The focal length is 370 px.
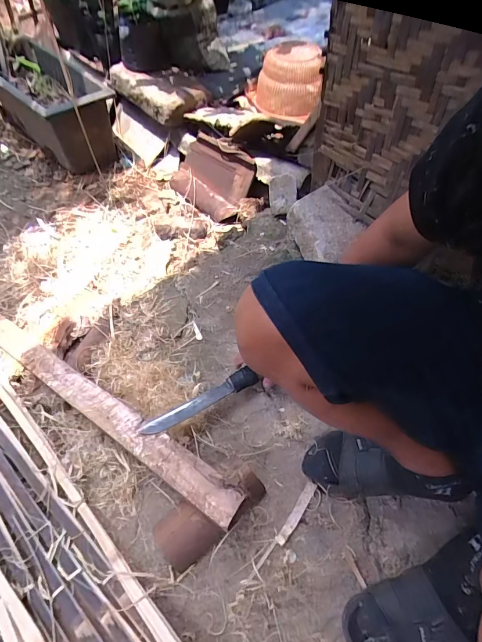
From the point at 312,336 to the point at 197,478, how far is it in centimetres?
34.6

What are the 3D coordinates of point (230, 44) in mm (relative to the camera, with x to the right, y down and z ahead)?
(-41, -1066, 1418)

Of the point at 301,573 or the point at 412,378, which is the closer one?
the point at 412,378

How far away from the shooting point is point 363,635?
48.5 cm

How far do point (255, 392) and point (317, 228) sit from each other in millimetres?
409

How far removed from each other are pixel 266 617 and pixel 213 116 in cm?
126.5

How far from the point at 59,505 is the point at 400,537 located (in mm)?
566

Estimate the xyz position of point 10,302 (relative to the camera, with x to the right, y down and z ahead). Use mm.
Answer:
(-611, -50, 975)

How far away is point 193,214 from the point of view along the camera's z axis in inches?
45.44

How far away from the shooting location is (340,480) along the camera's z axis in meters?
0.599

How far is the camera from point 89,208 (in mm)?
1160

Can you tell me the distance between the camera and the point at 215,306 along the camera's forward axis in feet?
2.901

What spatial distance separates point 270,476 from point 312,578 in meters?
0.156

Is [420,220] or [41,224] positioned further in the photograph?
[41,224]

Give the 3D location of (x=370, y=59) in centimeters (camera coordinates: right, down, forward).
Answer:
(23.0, -46.6, 65.6)

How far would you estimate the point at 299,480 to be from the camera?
629 millimetres

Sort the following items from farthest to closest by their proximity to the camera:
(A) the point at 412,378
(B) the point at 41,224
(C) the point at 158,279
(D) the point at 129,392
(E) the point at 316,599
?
(B) the point at 41,224
(C) the point at 158,279
(D) the point at 129,392
(E) the point at 316,599
(A) the point at 412,378

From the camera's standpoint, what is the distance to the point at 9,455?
0.695 m

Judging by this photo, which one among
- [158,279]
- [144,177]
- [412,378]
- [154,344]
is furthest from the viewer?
[144,177]

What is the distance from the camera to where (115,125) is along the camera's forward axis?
1.316 metres

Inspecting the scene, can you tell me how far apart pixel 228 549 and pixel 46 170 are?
4.140 ft

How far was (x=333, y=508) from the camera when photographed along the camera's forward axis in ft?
1.980

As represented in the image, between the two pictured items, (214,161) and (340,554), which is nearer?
(340,554)
